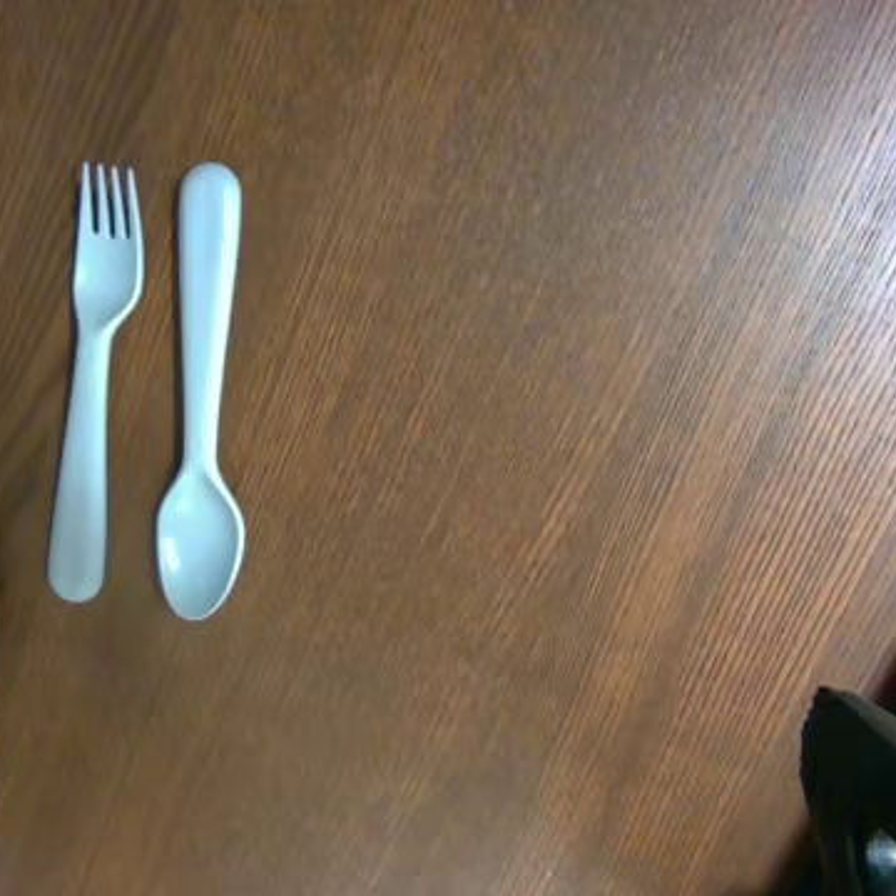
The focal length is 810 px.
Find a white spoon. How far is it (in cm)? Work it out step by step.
Location: (200, 531)
Opposite edges: (201, 165), (201, 618)
Size in the image = 618 - 165 = 453 px
Physical size: about 16.2 cm
Depth = focal length * physical size / size in the image = 810 * 16.2 / 453 = 29.0 cm
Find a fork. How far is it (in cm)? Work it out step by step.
Location: (108, 282)
Opposite edges: (79, 602), (117, 170)
Size in the image = sqrt((117 - 79)^2 + (602 - 170)^2) = 434 px
Physical size: about 16.0 cm
Depth = focal length * physical size / size in the image = 810 * 16.0 / 434 = 29.9 cm
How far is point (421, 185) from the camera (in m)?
0.274
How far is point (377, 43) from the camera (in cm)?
26.9
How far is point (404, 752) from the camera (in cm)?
30.8
